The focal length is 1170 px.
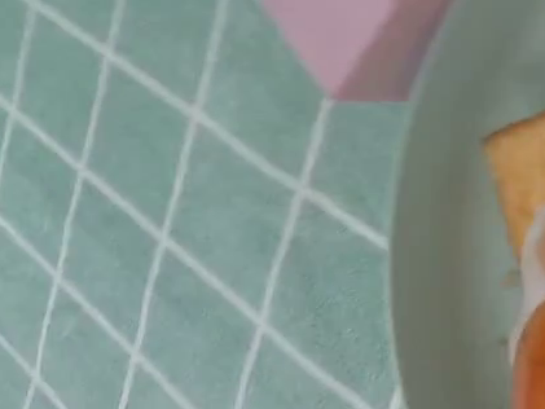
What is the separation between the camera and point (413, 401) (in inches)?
9.82

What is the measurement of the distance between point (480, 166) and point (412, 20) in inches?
1.36

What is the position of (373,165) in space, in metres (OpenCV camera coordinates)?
(0.024, -0.009, 0.282)

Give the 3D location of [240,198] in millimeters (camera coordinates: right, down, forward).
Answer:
(-9, -2, 319)

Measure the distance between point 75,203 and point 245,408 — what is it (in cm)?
10.0

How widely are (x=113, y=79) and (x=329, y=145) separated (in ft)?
0.32

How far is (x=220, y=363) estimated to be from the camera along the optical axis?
1.081ft

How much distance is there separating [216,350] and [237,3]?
0.10 metres

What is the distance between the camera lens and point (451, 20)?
9.08 inches

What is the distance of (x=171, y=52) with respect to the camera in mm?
339

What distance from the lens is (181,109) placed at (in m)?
0.34

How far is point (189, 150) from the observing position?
0.34m

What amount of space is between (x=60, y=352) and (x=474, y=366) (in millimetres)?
185

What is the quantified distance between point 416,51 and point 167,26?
0.12m

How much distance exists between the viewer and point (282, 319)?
30.9 centimetres

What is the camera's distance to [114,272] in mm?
367

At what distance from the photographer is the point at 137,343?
1.182 feet

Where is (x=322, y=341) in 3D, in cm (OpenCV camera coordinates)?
(1.3, 3.5, 29.9)
